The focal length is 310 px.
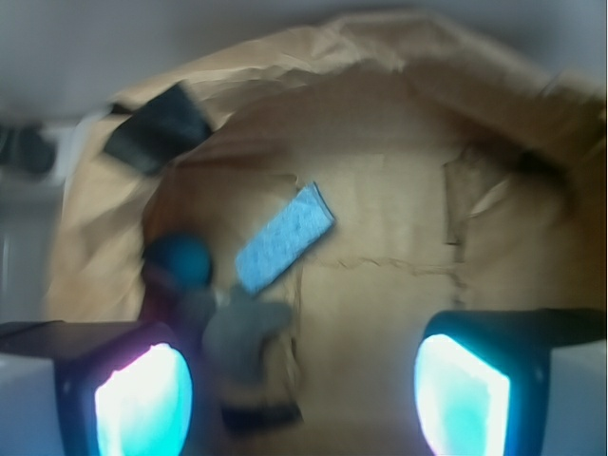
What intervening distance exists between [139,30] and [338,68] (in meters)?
0.107

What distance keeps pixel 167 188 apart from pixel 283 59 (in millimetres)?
130

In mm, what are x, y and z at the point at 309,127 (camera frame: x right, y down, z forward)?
(13, -67, 198)

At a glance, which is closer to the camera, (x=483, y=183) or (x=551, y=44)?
(x=551, y=44)

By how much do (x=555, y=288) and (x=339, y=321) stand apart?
14.0 cm

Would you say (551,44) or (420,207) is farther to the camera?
(420,207)

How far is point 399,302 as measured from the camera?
20.1cm

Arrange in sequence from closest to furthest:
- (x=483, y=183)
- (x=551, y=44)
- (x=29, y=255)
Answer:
(x=551, y=44), (x=483, y=183), (x=29, y=255)

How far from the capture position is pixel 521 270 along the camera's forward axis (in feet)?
0.636

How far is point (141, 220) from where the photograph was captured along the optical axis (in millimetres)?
116

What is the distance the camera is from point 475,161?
19.4 centimetres

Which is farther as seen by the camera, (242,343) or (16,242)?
(16,242)

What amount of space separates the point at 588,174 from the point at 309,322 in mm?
168

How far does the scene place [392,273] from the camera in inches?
7.99

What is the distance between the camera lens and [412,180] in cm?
20.6

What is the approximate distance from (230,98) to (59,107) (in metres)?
0.187

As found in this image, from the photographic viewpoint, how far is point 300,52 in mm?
115

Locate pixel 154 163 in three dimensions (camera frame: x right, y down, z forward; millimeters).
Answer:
(-46, -24, 107)

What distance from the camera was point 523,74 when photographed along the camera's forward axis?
0.113 metres

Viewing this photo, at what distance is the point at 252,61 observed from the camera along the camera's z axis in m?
0.113

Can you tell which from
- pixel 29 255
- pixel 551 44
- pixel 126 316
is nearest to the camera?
pixel 126 316

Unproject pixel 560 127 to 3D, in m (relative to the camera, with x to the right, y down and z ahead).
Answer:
(0.119, -0.046, 0.126)

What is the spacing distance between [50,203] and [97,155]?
18.0 centimetres
